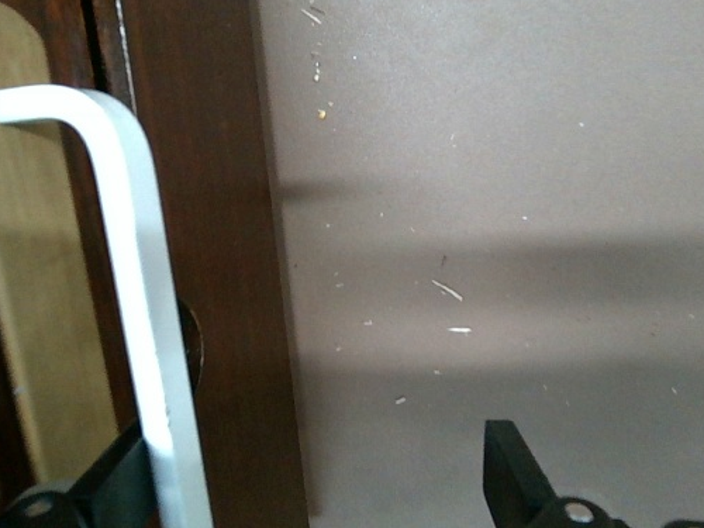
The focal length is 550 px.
point x=445, y=362 distance from viewpoint - 276 mm.
distance camera to point x=69, y=230 - 139 mm.
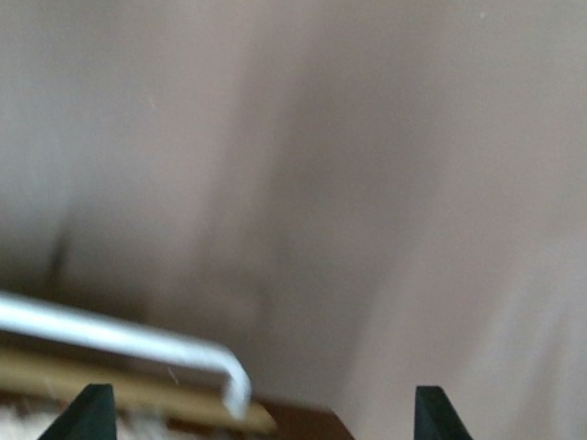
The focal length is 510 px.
point x=374, y=332 distance from viewpoint - 464 mm.
distance camera to point x=7, y=189 - 370 mm.
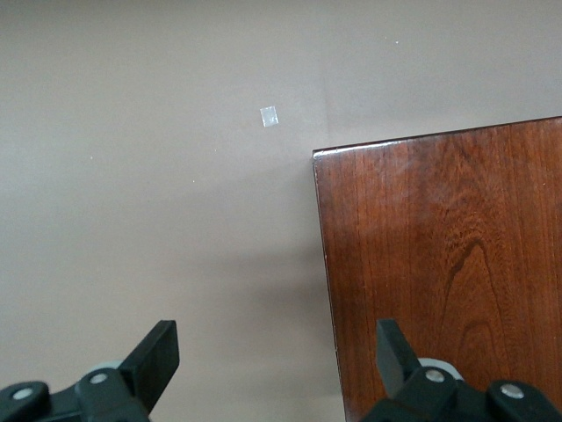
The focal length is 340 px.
point x=488, y=169 distance from viewpoint - 341 mm.
distance camera to point x=155, y=65 - 555 mm.
